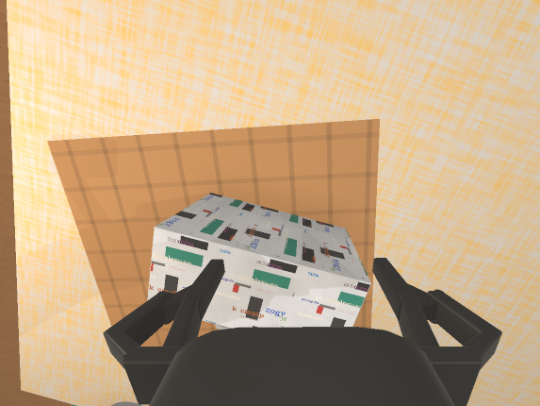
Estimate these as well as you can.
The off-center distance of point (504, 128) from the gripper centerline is 20 centimetres right.
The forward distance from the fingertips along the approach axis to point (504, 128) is 10 centimetres.
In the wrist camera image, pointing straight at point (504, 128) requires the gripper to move up.
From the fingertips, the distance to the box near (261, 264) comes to 3 centimetres.
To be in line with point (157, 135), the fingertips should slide 15 centimetres left.
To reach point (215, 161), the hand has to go left.
